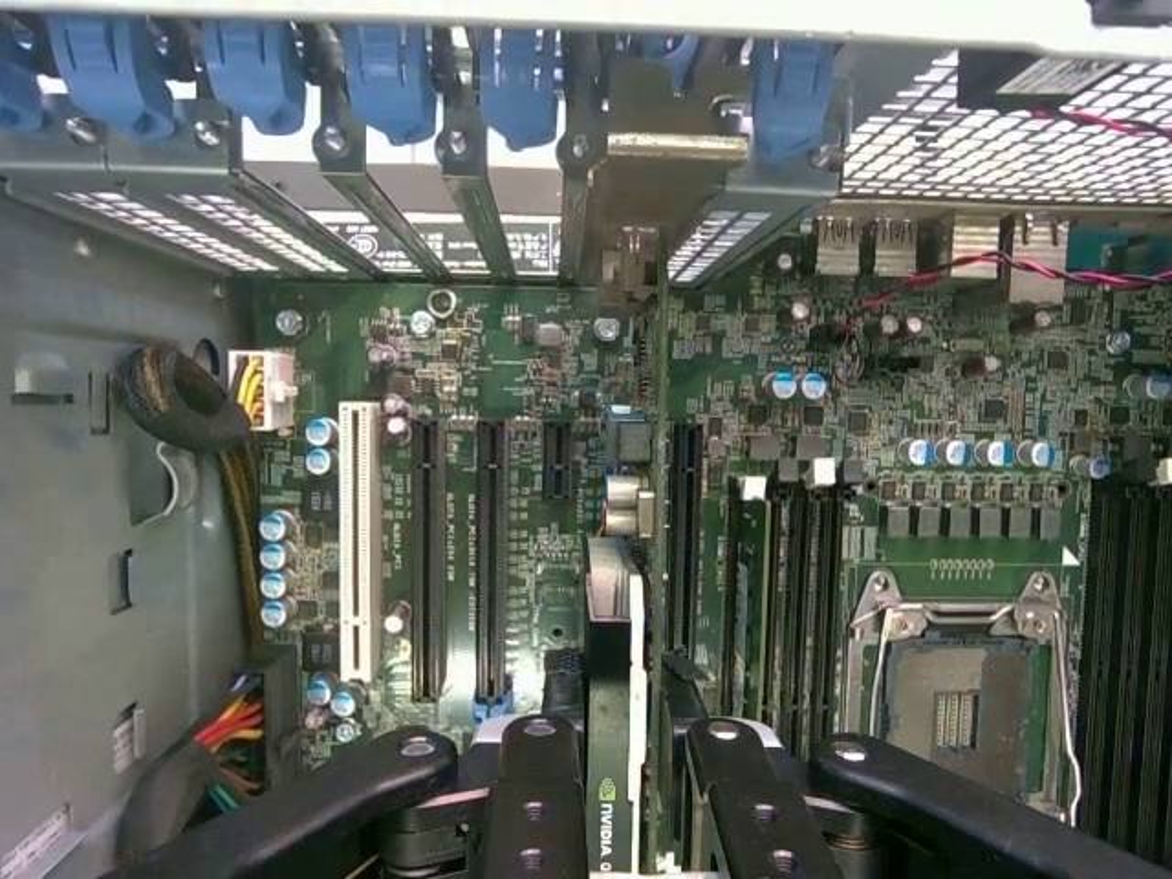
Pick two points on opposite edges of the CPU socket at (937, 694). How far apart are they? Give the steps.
True size ≈ 7.7 cm
Edges: (846, 693), (1070, 696)
Size in pixels = √((1070 - 846)² + (696 - 693)²) = 224 px
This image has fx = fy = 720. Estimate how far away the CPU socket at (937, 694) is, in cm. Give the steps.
Distance from the camera = focal length · true size / size in pixels = 720 · 7.7 / 224 = 24.8 cm
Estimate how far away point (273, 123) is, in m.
0.112
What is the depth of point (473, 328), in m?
0.229
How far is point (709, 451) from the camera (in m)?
0.233
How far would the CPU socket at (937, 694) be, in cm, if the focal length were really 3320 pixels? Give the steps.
Distance from the camera = focal length · true size / size in pixels = 3320 · 7.7 / 224 = 114.1 cm
